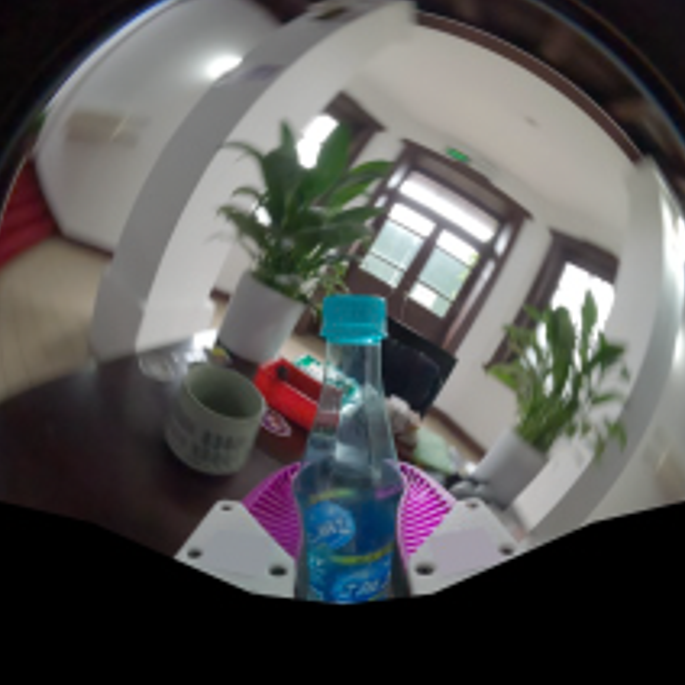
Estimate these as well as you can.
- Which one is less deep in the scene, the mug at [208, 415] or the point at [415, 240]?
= mug at [208, 415]
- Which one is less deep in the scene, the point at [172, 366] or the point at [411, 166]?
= point at [172, 366]
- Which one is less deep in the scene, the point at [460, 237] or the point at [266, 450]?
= point at [266, 450]
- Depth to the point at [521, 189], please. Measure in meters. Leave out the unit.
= 2.76
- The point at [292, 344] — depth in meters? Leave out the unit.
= 3.28
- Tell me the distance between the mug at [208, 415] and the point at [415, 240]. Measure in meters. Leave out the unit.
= 3.80
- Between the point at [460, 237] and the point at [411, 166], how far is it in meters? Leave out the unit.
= 1.22
